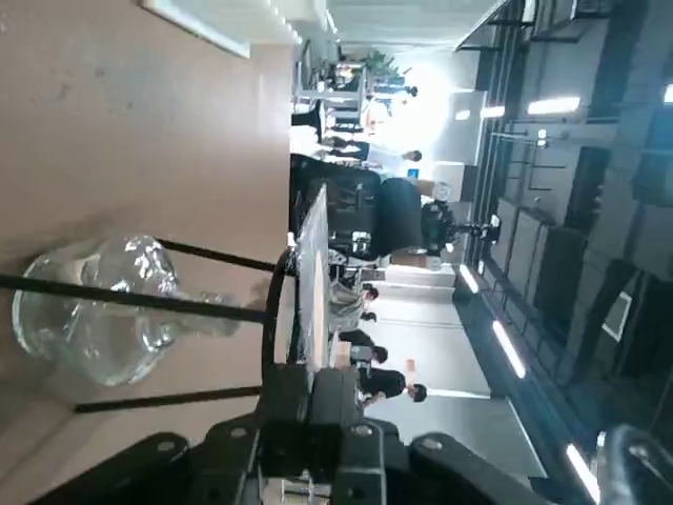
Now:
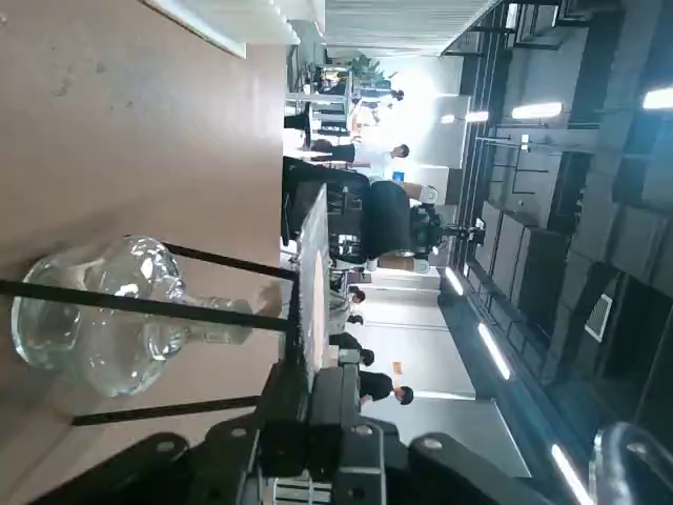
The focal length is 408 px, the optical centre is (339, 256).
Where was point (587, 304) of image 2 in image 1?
[605, 303]
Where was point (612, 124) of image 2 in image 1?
[632, 118]
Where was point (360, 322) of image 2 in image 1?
[373, 319]
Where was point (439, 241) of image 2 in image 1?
[451, 238]
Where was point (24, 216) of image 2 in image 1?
[25, 214]
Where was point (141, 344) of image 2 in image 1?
[134, 336]
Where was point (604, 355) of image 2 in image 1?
[622, 354]
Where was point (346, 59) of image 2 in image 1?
[360, 55]
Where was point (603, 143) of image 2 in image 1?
[622, 138]
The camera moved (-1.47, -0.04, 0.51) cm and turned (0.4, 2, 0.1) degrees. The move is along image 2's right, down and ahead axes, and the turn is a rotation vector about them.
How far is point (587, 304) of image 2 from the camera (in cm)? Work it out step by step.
Match in image 1: (605, 303)
Lens distortion: small
With the camera's turn undone = (605, 303) rotated by (-0.4, -2, -0.1) degrees = (585, 304)
Disparity in x = 585 - 587 = -2 px, too small to triangulate
Estimated depth ≈ 407.2 cm
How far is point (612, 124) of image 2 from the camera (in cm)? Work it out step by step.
Match in image 1: (632, 118)
Lens distortion: small
With the camera's turn undone = (632, 118) rotated by (-0.4, -2, -0.1) degrees = (610, 124)
Disparity in x = 610 - 612 = -2 px, too small to triangulate
Estimated depth ≈ 358.6 cm
